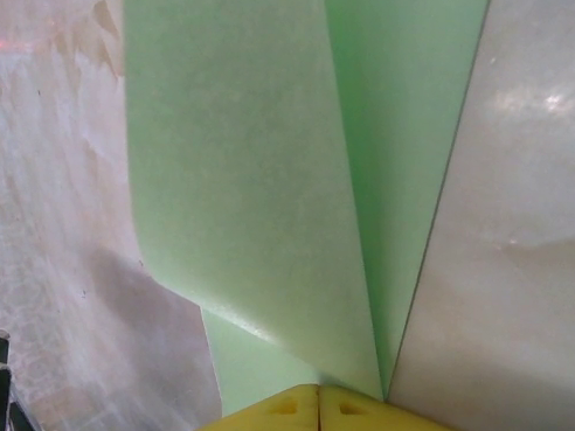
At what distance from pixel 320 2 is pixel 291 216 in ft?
0.106

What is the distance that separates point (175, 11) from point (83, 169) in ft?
0.357

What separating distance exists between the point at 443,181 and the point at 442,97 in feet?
0.037

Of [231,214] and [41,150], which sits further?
[41,150]

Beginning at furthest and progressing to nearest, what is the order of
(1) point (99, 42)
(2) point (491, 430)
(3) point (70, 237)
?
(3) point (70, 237) → (1) point (99, 42) → (2) point (491, 430)

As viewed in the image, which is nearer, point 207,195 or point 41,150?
point 207,195

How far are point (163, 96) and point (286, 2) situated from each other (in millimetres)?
27

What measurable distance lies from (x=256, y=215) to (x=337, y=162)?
0.055ft

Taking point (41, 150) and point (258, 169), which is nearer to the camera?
point (258, 169)

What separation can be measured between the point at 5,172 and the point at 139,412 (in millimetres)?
160

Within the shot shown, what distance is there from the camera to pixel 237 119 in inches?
2.95

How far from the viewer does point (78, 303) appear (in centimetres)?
21.1

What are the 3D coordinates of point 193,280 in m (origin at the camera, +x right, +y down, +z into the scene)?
(-0.018, 0.013, 0.090)

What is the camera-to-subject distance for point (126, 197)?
145mm

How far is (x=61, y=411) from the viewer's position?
0.302 m

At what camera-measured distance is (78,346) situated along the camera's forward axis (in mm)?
229

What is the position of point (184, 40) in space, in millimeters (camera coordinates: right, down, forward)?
(-17, -28, 76)

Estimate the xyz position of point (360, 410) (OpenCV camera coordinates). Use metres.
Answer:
(0.013, 0.034, 0.077)

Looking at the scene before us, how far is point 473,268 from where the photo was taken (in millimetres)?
62

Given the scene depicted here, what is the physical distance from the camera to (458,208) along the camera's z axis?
0.203 feet

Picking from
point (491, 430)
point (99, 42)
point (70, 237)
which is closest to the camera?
point (491, 430)

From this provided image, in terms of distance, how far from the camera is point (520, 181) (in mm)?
55

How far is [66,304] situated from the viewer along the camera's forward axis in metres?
0.229
